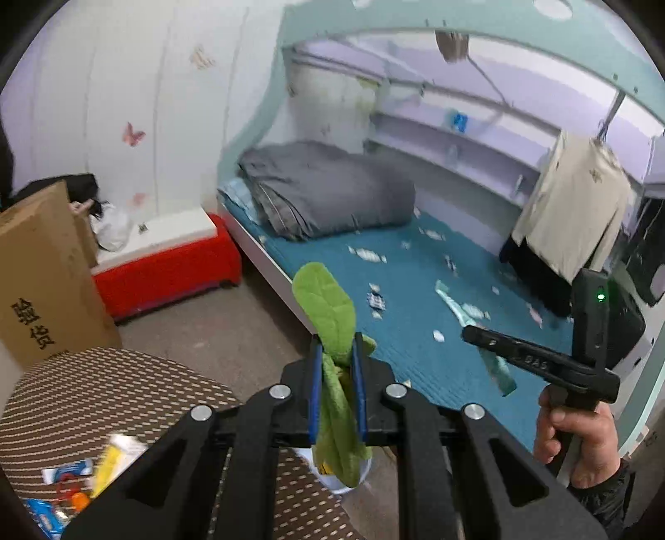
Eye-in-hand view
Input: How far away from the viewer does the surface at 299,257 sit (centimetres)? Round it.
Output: 101 cm
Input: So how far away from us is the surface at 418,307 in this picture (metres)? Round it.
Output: 0.89 m
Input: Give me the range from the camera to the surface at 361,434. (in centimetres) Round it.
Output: 7 cm
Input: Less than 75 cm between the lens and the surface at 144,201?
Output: no
